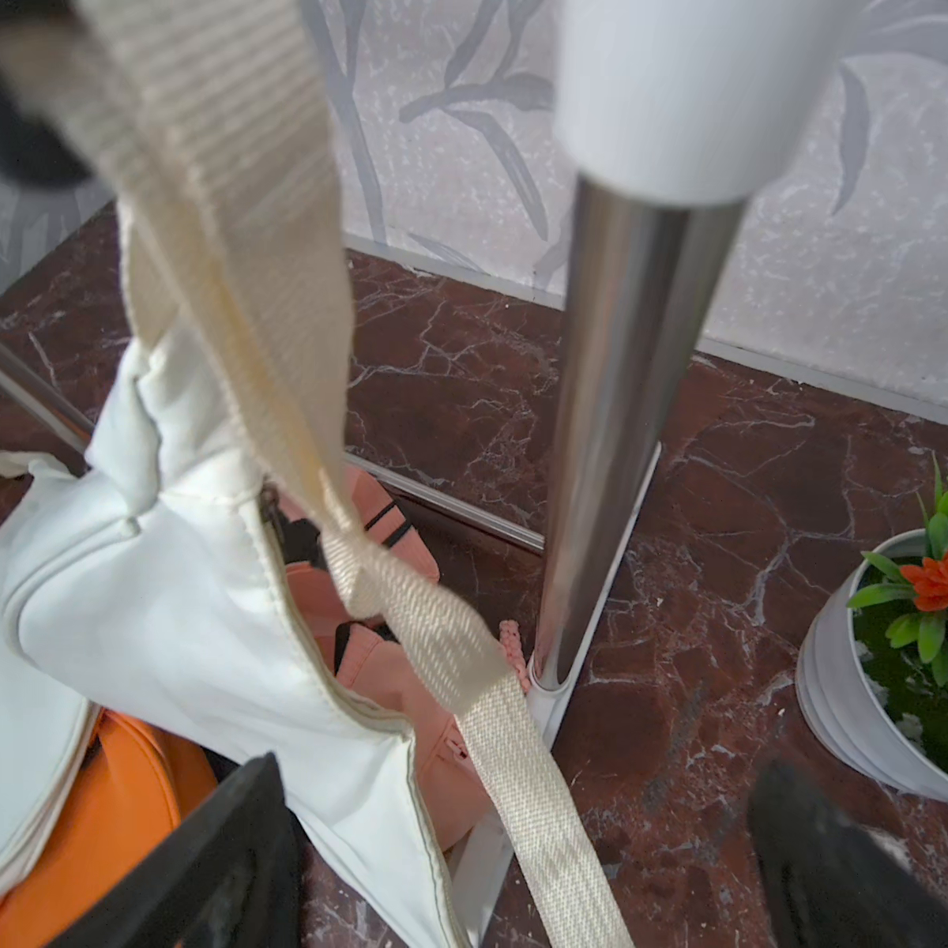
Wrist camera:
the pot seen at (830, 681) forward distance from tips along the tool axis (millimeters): 155
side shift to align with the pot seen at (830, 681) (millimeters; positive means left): -175
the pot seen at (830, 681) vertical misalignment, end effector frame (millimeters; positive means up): -138
